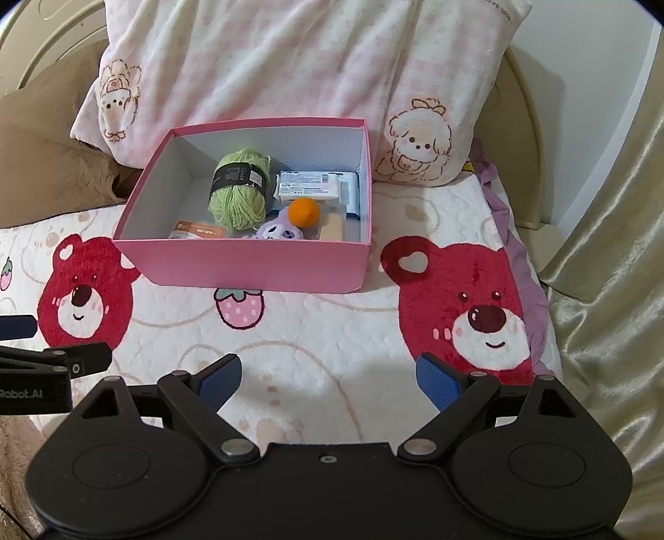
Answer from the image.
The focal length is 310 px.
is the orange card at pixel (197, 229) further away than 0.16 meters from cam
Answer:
Yes
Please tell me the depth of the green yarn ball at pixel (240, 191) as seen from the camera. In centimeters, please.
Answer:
Around 34.8 centimeters
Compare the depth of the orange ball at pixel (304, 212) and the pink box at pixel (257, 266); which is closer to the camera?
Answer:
The pink box
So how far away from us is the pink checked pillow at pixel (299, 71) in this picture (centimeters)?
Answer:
Around 33.4 centimeters
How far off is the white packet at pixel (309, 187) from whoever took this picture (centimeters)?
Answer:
Around 38.5 centimeters
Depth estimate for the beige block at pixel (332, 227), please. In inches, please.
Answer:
Around 14.4 inches
